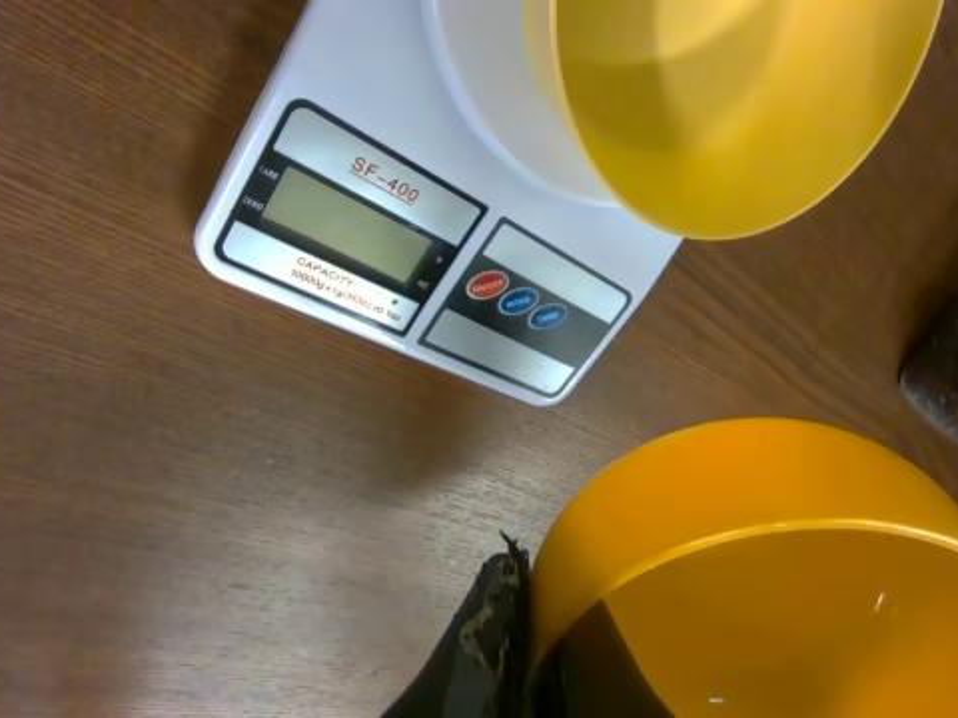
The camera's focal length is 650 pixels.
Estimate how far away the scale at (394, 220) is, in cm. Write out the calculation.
Actual size ≈ 15.1 cm
Edges: (265, 89), (655, 278)
Apparent size = √((655 − 265)² + (278 − 89)²) = 433 px
Depth = focal length × actual size / apparent size = 650 × 15.1 / 433 = 22.7 cm
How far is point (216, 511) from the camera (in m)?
0.250
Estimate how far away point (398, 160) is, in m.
0.199
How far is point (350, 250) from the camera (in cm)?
21.0
